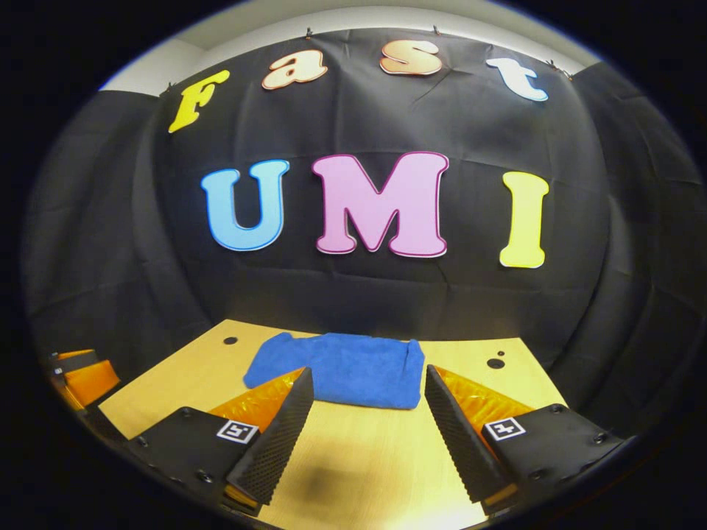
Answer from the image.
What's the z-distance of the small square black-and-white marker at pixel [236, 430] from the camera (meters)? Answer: 0.058 m
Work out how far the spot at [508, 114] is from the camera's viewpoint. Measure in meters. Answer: 0.469 m
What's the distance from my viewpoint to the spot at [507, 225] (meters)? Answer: 0.553 m
